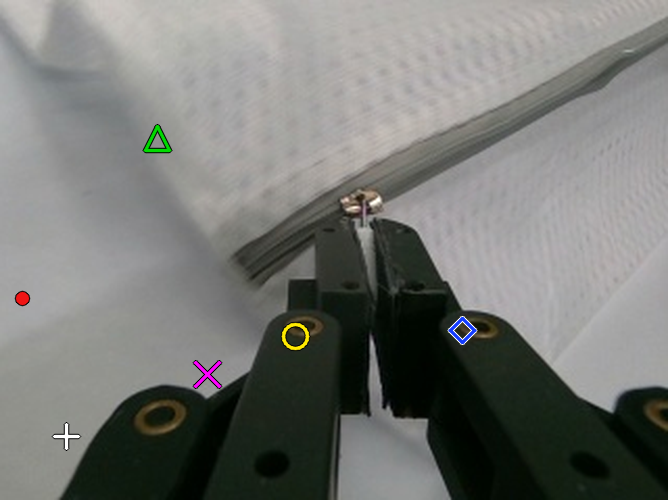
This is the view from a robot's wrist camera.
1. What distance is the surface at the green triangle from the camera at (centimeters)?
about 14.8 centimeters
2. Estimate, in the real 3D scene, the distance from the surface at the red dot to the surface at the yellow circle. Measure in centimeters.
about 8.7 centimeters
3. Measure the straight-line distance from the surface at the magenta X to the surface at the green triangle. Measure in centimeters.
about 8.0 centimeters
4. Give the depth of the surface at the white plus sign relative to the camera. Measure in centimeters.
about 10.4 centimeters
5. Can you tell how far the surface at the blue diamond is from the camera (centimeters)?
about 7.0 centimeters
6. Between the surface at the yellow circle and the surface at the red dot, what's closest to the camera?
the surface at the yellow circle
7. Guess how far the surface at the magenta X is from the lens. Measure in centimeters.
about 12.2 centimeters
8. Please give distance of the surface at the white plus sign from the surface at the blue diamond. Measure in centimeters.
about 9.5 centimeters
